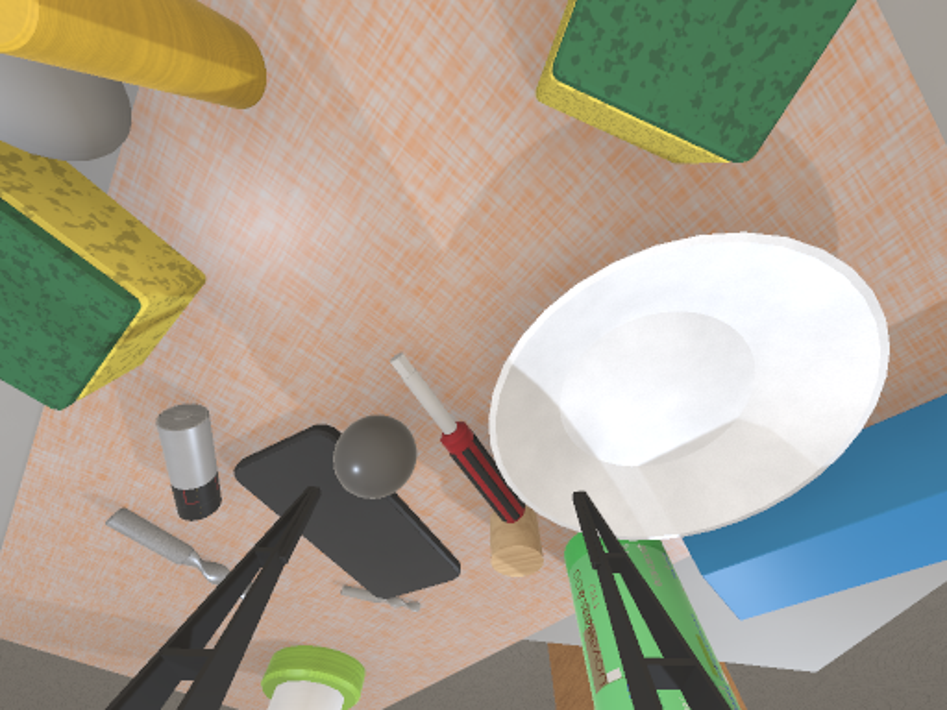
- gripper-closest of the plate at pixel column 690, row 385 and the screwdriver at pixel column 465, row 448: screwdriver
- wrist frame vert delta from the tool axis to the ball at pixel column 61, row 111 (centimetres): 13 up
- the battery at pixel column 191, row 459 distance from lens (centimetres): 18
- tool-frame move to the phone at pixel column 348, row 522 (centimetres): 7 to the left, then 7 down, then 4 forward
